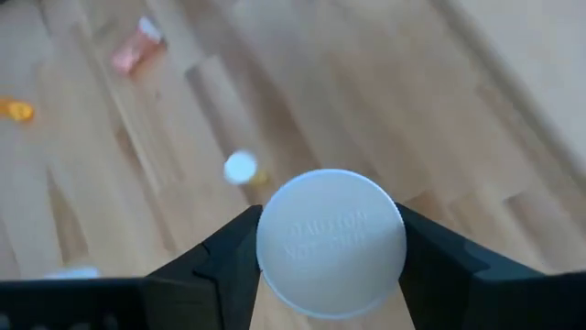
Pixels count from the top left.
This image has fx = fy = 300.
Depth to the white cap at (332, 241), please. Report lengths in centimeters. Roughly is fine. 9 centimetres.
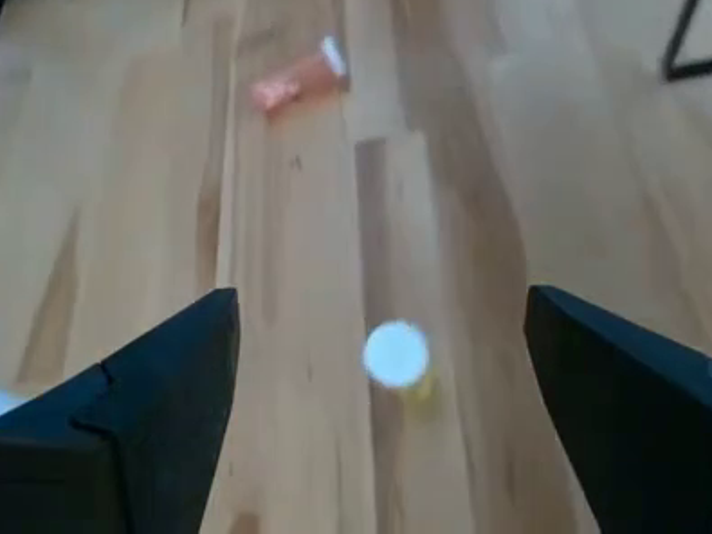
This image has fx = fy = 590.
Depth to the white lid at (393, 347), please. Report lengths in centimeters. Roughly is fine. 24 centimetres.
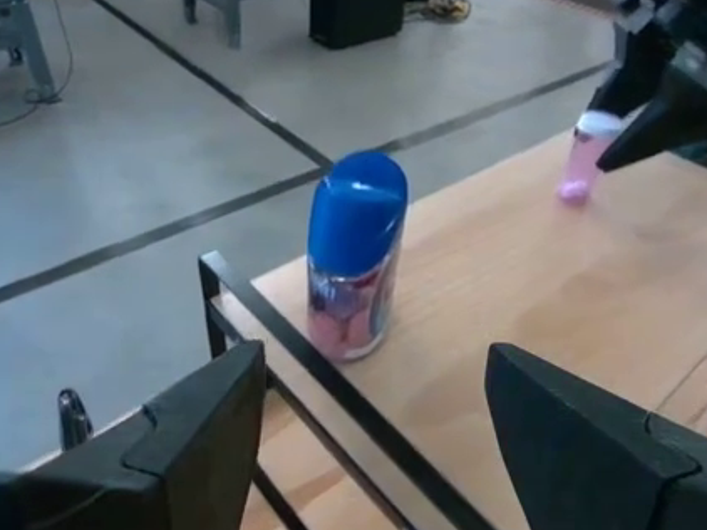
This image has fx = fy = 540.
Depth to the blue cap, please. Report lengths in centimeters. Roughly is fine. 23 centimetres.
